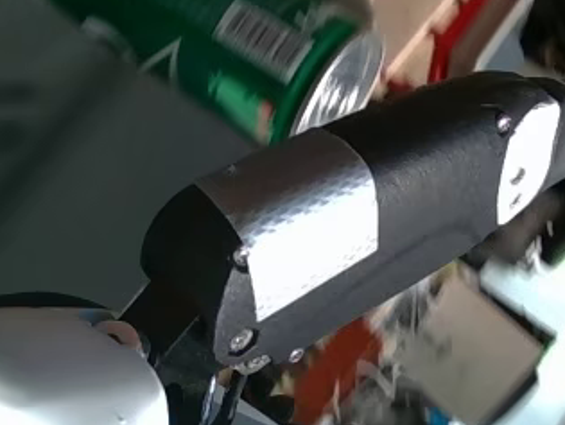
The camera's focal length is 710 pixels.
**Tell me which of the spot at pixel column 560, row 18 and the spot at pixel column 271, row 2 sits nearer to the lens.**
The spot at pixel column 271, row 2

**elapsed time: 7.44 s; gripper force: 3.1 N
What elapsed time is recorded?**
The recorded elapsed time is 7.44 s.

**Is the spot at pixel column 370, row 58 nearer than 600 mm to the camera or not? (yes/no)**
Yes

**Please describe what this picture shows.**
The picture shows a close view of a black mechanical finger with a shiny silver patch and visible screws, with a green can behind it and assorted blurred objects in the background.

**Please tell me the depth of the can at column 194, row 8 as seen from the camera. Roughly is fine.**
222 mm

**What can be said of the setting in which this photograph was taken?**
The setting is a cluttered area with a plain dark grey surface visible on the left.

